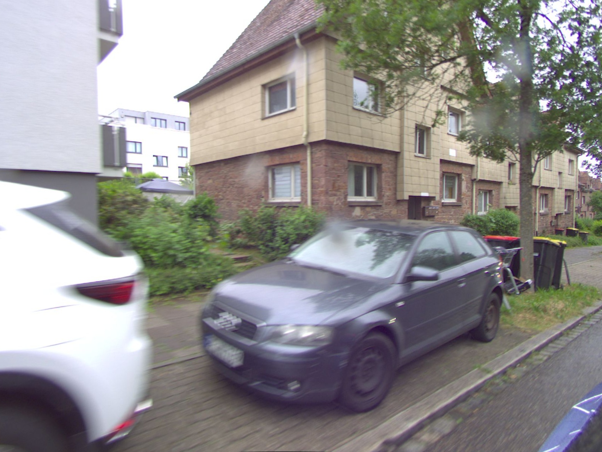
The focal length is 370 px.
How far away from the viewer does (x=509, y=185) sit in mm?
19874

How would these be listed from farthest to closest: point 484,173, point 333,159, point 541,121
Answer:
point 484,173, point 333,159, point 541,121

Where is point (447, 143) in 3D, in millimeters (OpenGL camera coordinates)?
(5837, 3161, -15181)

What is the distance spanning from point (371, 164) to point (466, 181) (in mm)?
6556

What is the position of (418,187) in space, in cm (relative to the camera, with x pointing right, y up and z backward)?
(421, 132, -1354)

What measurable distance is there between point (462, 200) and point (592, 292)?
359 inches

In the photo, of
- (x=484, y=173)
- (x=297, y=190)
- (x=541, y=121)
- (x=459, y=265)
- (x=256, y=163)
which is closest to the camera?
(x=459, y=265)

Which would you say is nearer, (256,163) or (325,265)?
(325,265)

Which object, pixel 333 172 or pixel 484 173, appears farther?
pixel 484 173

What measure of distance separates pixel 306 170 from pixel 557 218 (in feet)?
74.8

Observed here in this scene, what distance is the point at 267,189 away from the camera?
41.8ft

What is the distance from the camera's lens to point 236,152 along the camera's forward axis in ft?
44.4

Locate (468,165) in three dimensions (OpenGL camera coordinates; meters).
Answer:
(7.44, 2.58, -16.92)

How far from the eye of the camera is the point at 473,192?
57.0 ft

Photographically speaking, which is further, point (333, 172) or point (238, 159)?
point (238, 159)

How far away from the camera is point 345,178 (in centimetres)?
1122

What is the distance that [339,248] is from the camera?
477 cm

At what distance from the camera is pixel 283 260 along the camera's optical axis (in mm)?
4161

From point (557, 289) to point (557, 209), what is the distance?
23.1m

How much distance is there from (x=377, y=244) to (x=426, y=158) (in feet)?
32.1

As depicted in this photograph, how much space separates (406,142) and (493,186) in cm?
848

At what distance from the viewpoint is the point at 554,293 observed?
6986mm

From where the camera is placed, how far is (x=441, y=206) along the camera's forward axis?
15312mm
